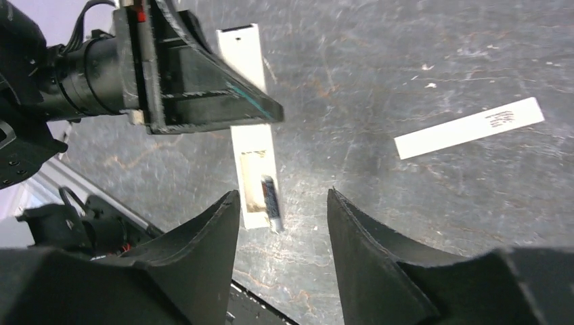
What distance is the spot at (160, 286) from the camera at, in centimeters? About 5.7 centimeters.
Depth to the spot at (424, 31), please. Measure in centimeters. That's 37.0 centimeters.
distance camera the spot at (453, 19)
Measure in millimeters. Somewhere near 360 millimeters.
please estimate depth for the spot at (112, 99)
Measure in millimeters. Depth: 218 millimeters.
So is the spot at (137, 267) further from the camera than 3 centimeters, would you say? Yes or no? yes
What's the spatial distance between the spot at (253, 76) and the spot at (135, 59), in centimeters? My estimate is 8.0 centimeters.
